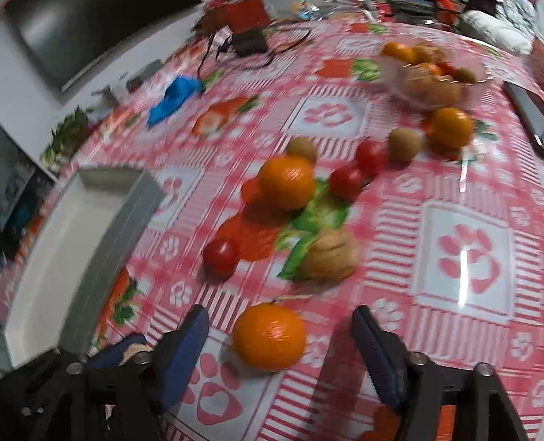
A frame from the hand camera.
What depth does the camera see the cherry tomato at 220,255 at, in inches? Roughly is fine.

6 inches or so.

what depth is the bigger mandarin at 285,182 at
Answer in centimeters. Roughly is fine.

I'd estimate 15 centimeters.

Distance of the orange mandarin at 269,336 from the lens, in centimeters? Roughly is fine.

10 centimeters.

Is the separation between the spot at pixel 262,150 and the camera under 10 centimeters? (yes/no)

No

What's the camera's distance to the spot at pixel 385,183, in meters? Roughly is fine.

Roughly 0.16 meters from the viewpoint.

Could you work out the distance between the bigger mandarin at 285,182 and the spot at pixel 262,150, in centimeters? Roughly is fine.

The distance is about 8 centimeters.

